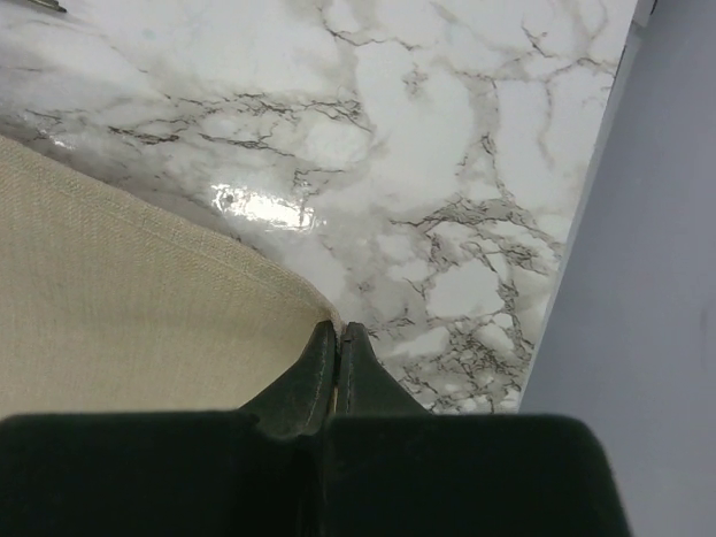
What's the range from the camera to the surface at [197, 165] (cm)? 22.5
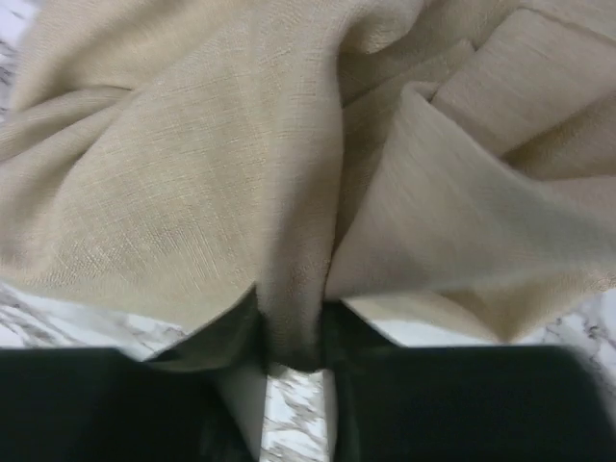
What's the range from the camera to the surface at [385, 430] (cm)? 4.1
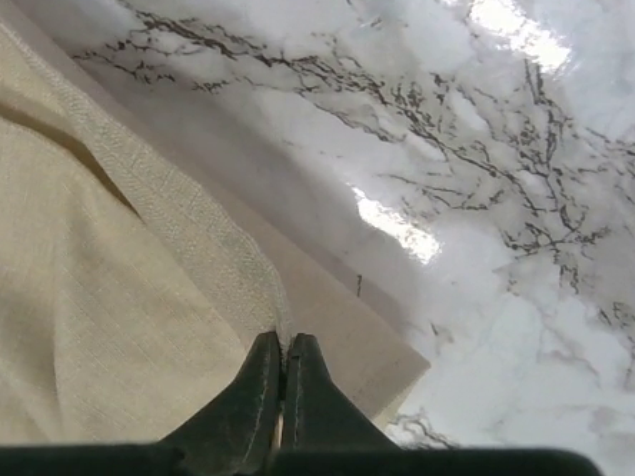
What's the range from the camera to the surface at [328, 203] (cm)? 21.3
